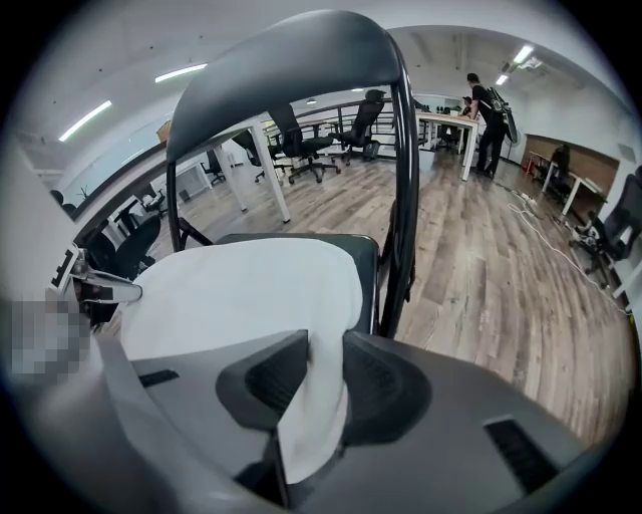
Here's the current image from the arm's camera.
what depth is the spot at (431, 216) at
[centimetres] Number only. 93.3
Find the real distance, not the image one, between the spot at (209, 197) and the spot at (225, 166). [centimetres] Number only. 178.2
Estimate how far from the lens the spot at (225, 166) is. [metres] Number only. 1.097
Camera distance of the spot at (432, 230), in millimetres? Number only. 834
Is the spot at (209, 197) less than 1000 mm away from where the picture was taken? No.
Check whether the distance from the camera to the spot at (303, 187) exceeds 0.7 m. Yes.
